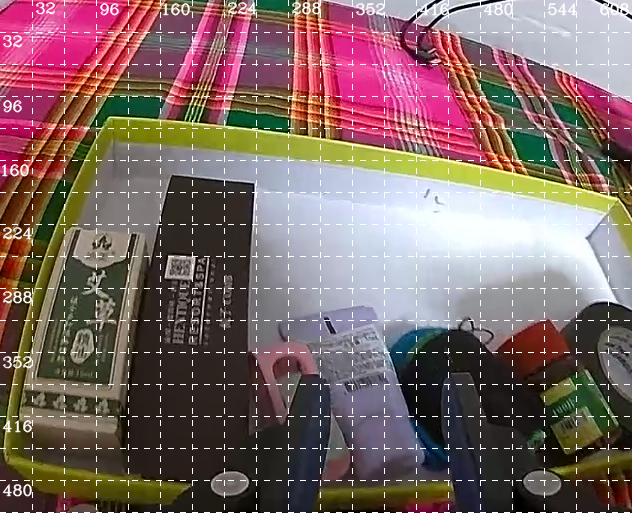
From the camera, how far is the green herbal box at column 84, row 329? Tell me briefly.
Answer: Roughly 13.8 cm from the viewpoint.
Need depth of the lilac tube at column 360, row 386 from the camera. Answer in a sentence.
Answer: Its depth is about 15.9 cm.
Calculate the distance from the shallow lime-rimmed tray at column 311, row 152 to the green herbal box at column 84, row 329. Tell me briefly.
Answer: Roughly 12.9 cm.
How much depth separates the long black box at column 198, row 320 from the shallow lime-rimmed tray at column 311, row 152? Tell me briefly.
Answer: Looks like 6.9 cm.
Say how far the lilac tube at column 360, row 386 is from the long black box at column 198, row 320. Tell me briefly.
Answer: Around 5.7 cm, point to point.
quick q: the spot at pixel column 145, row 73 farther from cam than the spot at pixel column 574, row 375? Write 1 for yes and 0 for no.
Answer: 1
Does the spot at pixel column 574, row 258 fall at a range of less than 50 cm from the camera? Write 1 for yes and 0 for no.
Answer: 1
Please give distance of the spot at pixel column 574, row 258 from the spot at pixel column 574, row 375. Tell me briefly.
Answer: Just about 12.0 cm.
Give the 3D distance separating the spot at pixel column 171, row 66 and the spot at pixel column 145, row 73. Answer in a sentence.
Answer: I get 2.0 cm.
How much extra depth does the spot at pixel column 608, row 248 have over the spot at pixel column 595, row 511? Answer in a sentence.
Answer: The spot at pixel column 608, row 248 is farther by 19.4 cm.
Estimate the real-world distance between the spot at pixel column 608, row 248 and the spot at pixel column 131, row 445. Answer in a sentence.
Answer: It's about 26.7 cm.
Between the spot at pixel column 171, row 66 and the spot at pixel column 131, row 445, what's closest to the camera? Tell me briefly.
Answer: The spot at pixel column 131, row 445, I think.
